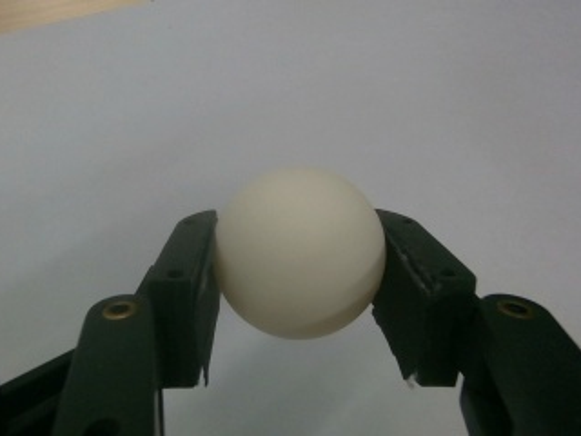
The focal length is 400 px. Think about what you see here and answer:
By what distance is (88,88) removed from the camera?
0.760 feet

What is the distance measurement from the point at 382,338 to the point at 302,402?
0.048 m

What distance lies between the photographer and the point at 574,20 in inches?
15.47

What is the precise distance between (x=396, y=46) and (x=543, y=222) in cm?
17.0

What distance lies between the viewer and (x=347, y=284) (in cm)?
7.3

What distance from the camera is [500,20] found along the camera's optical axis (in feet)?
1.218

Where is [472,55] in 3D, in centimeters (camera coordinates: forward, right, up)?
(33.1, 14.6, 13.1)

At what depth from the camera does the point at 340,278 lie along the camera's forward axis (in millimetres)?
72

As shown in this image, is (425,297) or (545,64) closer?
(425,297)

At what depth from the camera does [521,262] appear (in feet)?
0.741

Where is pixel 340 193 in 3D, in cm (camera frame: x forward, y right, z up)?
(7.8, 0.9, 0.5)

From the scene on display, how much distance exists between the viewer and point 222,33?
0.285m

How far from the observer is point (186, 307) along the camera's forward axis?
0.068m

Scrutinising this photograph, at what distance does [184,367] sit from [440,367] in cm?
4.5

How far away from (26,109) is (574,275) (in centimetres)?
32.2

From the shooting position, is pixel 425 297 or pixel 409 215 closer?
pixel 425 297

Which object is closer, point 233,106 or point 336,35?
point 233,106

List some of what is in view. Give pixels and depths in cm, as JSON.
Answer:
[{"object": "white ball", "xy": [300, 251], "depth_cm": 7.0}]
